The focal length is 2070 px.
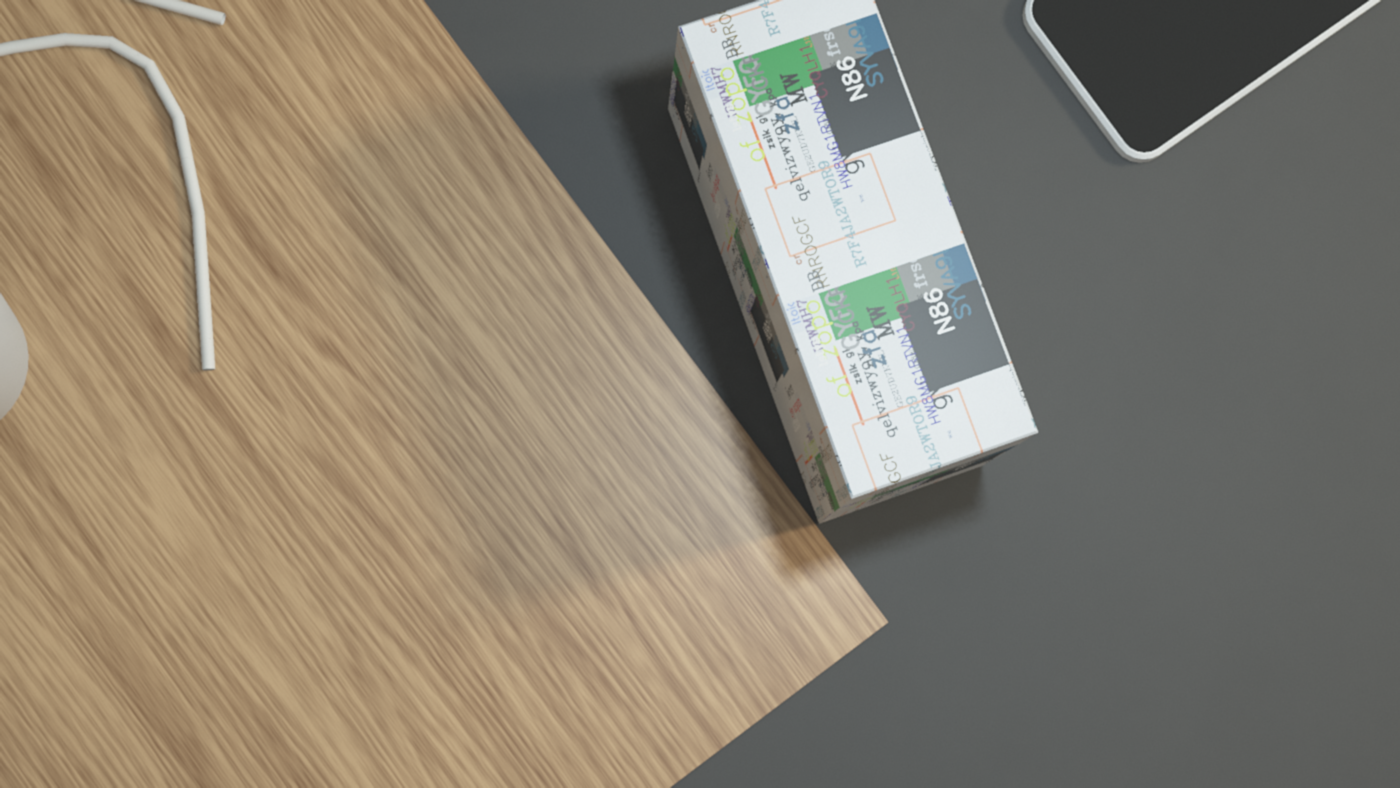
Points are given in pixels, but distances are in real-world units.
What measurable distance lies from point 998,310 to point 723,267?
0.10 meters

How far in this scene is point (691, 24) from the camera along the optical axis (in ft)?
2.22

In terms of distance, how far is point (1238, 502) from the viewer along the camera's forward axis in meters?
0.76

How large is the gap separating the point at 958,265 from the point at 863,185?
40 millimetres

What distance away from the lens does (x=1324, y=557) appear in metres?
0.76

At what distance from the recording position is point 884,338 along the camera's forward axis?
664 millimetres

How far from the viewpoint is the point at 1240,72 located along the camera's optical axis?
0.78m

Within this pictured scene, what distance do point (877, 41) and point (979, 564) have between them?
0.20 m

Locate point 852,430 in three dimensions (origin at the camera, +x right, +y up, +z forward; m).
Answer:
(0.049, -0.012, 0.659)

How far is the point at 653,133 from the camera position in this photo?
77.0cm

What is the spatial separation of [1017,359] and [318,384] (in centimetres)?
25.6

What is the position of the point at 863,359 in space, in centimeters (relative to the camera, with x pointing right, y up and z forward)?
(5.2, 1.1, 66.3)

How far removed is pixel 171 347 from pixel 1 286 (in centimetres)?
6.5

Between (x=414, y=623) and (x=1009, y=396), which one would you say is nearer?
(x=1009, y=396)

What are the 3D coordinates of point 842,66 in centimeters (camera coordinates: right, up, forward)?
(4.7, 10.7, 67.7)

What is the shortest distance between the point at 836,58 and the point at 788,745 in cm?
24.4

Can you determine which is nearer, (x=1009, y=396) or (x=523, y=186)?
(x=1009, y=396)

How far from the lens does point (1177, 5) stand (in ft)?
2.56

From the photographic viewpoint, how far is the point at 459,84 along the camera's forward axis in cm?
76.8

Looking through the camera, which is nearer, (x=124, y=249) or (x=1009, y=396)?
(x=1009, y=396)

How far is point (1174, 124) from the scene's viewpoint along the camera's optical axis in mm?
772
